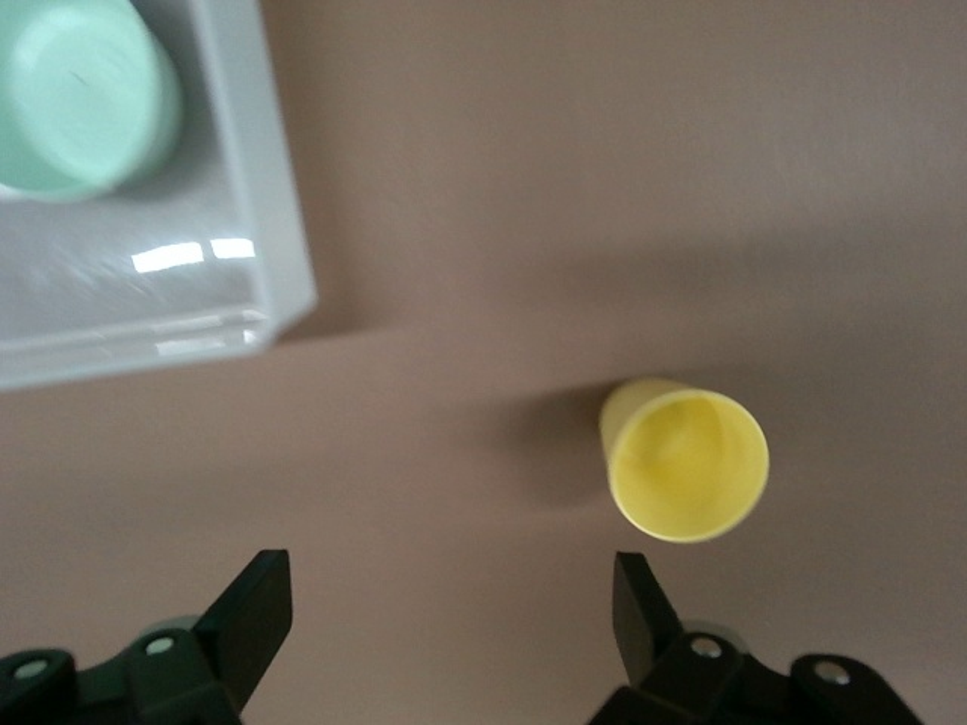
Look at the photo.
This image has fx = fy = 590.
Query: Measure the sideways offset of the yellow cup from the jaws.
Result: Right 0.128 metres.
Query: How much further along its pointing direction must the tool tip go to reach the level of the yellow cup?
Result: 0.185 metres.
